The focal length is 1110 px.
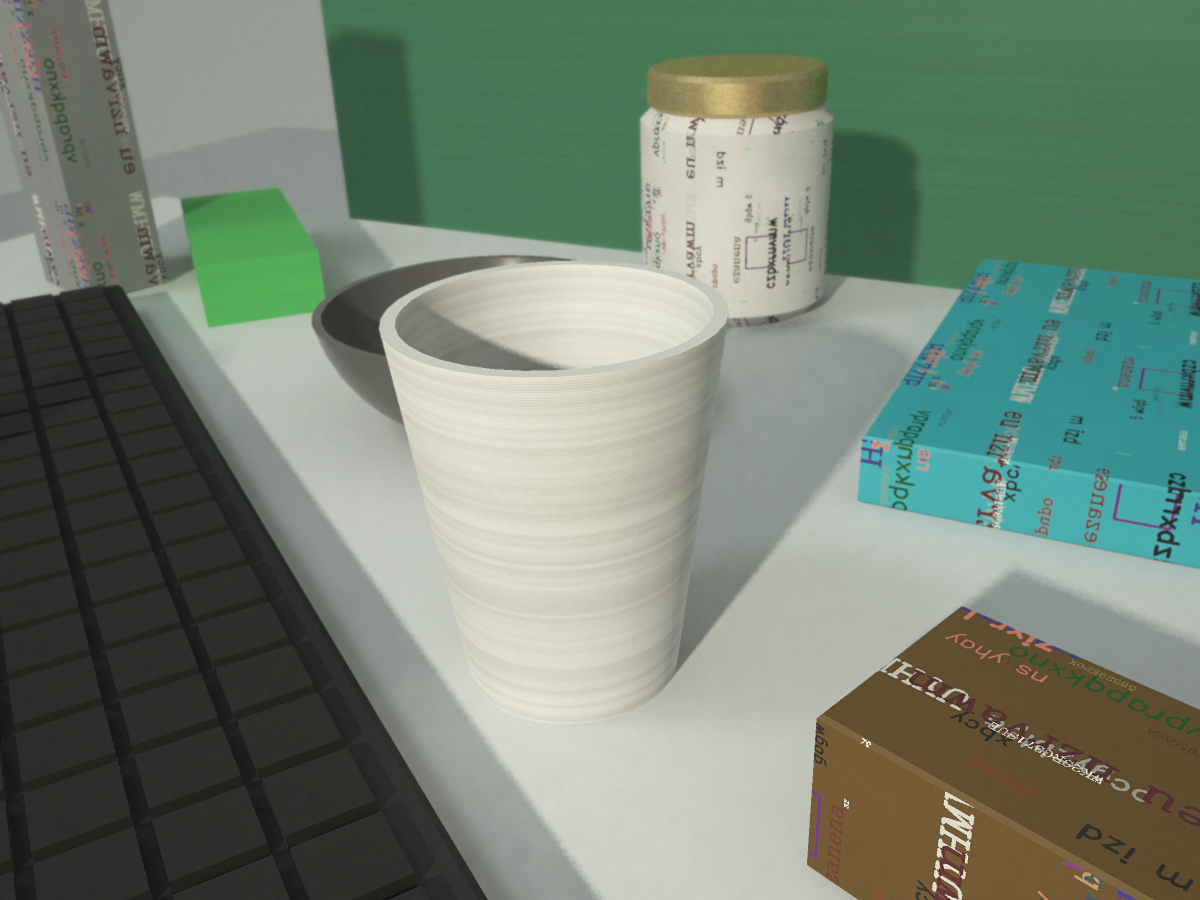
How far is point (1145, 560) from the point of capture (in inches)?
11.27

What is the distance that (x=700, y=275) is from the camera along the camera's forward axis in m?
0.441

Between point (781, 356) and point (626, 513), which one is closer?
point (626, 513)

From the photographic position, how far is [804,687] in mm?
245

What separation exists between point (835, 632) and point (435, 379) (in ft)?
0.396

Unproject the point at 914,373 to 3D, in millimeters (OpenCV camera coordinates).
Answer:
(99, -24, 348)

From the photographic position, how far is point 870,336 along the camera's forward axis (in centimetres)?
43.8

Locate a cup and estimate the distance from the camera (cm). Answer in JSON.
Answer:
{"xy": [562, 470], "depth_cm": 20.1}

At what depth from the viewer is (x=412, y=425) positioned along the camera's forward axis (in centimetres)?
21.3

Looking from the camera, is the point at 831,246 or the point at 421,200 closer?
the point at 831,246

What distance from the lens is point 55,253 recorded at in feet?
1.710

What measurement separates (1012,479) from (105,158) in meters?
0.412

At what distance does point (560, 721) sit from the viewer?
9.30 inches

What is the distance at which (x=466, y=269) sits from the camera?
41.3 cm

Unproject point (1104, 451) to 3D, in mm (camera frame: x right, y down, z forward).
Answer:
(135, 0, 296)

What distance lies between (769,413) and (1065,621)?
0.135 m

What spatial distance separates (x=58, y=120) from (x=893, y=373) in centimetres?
36.6

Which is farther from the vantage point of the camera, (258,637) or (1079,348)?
(1079,348)
